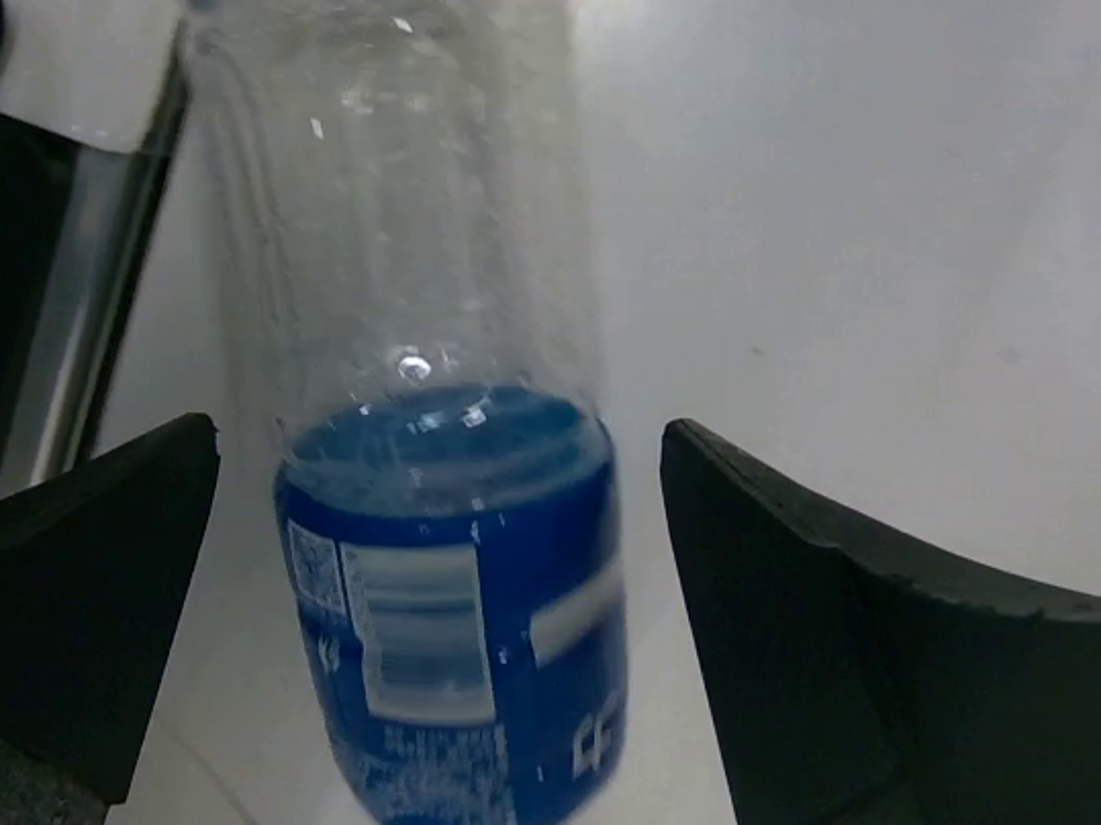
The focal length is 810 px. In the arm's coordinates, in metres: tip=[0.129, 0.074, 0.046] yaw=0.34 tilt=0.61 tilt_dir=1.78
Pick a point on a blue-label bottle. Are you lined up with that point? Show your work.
Blue-label bottle: pixel (444, 462)
Going straight down, the gripper lands at: (434, 434)
Gap right in the picture ≈ 0.000 m
Gap up in the picture ≈ 0.004 m
Picture right, in the arm's axes = (cos(yaw), sin(yaw)) = (cos(0.34), sin(0.34)) = (0.943, 0.333)
Picture up, in the arm's axes = (-sin(yaw), cos(yaw)) = (-0.333, 0.943)
Move = gap right × picture right + gap up × picture up = 0.000 × (0.943, 0.333) + 0.004 × (-0.333, 0.943) = (-0.001, 0.004) m
Goal = tip + move = (0.129, 0.074) + (-0.001, 0.004) = (0.128, 0.078) m
Length of the move = √((-0.001)² + 0.004²) = 0.004 m
Lined up (within 0.02 m)? 0.004 < 0.02, so yes
